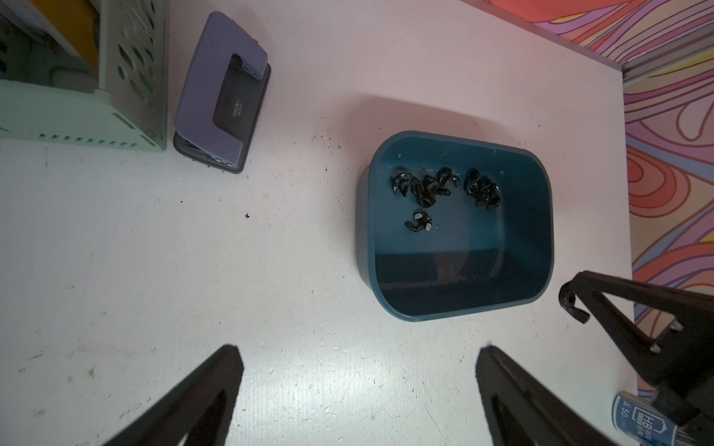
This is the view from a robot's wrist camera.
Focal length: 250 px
Prompt: Relative to the gripper, is the grey hole punch seen at column 206, row 133 on the left? Reply YES or NO.
Response: YES

Prompt: For pointing straight at the grey hole punch seen at column 206, row 133, is the needed shift up or down in the camera frame? Use a full sentence.
Response: In the wrist camera image, pointing straight at the grey hole punch seen at column 206, row 133 requires the gripper to move up.

Prompt: how far ahead of the gripper tips is the grey hole punch seen at column 206, row 133 along its axis
Give it in mm. Use a full sentence.
Response: The remaining forward travel before the fingers are even with the grey hole punch seen at column 206, row 133 is 134 millimetres.

